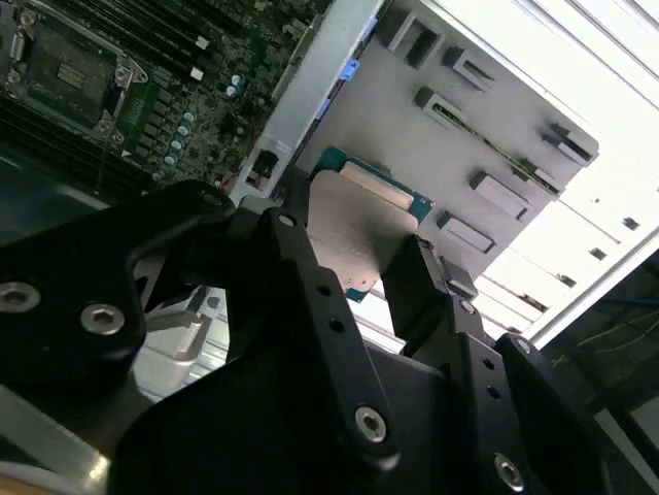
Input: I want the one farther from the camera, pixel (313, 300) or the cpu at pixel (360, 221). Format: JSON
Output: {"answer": "cpu at pixel (360, 221)"}
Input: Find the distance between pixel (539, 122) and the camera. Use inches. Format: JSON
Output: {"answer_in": 13.4}
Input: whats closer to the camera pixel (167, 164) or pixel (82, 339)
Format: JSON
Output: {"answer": "pixel (82, 339)"}
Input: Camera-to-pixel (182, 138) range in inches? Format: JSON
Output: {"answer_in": 13.3}
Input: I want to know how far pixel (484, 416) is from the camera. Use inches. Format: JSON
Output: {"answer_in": 3.0}
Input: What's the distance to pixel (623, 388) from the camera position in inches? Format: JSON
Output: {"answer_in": 54.7}
